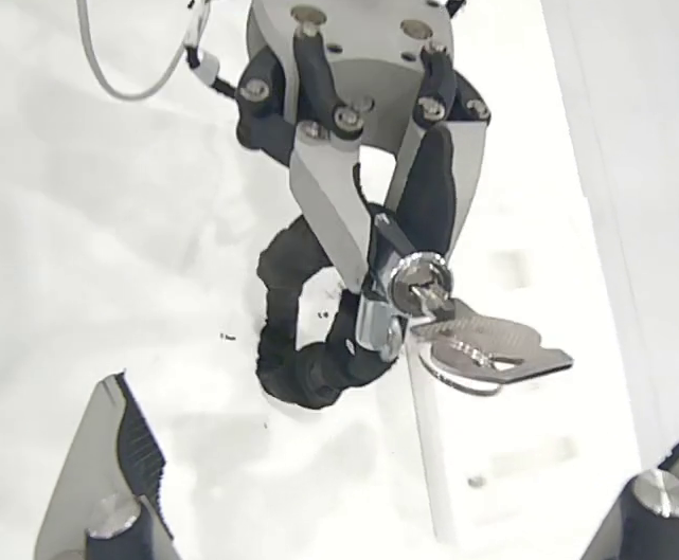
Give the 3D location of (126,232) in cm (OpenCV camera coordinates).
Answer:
(-17.1, -3.7, 43.3)

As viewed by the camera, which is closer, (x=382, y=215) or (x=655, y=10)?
(x=382, y=215)

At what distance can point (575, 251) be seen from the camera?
1.621 feet

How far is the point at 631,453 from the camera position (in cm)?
45.0

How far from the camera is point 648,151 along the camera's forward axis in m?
1.484

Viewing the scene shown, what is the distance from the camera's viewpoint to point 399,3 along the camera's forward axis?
20.8 cm

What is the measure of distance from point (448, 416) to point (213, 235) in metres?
0.251

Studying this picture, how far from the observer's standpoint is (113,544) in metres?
0.079

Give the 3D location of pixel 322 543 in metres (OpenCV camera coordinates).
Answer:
(-0.018, 0.215, 0.395)

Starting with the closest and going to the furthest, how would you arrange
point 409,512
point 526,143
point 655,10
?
point 409,512 < point 526,143 < point 655,10

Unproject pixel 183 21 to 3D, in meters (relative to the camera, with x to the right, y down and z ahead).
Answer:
(-0.140, -0.231, 0.497)

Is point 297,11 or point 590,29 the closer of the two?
point 297,11

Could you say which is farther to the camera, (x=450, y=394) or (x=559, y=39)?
(x=559, y=39)

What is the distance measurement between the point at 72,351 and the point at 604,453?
46.9cm

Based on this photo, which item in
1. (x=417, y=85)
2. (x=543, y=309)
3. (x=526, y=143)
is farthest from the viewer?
(x=526, y=143)

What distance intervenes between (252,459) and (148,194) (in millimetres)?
233

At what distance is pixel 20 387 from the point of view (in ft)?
1.258

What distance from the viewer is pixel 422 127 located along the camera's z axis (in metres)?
0.185

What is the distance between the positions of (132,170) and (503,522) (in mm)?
428

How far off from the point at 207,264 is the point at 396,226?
0.302 m

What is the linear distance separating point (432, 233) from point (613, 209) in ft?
4.724

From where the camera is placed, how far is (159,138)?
0.461m

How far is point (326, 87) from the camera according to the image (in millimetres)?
176
